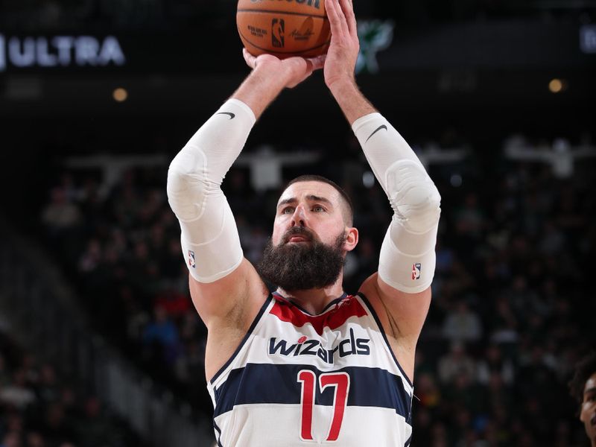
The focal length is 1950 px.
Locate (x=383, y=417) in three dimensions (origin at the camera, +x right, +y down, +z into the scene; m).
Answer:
(0.32, 0.72, 7.25)

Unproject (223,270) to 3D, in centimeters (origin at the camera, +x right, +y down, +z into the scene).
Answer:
(-28, 18, 740)

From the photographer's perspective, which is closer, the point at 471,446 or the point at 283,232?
the point at 283,232

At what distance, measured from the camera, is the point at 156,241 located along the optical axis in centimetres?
2833

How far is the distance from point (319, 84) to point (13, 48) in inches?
281

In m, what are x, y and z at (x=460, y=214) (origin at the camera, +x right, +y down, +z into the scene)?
(2.55, -0.14, 30.80)

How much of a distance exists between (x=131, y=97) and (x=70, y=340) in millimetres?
8763

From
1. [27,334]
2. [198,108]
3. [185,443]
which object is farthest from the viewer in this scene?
[198,108]

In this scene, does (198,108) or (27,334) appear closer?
(27,334)

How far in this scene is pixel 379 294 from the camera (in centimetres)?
790

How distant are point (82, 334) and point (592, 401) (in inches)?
729

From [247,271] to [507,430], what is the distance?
17.3m

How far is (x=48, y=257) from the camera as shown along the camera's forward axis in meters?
30.4

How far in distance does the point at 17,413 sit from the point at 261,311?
1539 cm

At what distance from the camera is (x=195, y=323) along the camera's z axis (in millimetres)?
26031

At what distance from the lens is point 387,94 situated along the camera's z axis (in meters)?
35.8

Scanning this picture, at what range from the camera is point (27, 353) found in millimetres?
27047

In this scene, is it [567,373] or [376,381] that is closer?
[376,381]

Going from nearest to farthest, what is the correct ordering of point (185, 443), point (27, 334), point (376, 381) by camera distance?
point (376, 381)
point (185, 443)
point (27, 334)

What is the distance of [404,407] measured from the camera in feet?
24.6

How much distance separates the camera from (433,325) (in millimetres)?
27094

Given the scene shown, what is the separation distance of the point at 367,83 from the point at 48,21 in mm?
7375

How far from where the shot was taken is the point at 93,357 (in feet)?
86.9
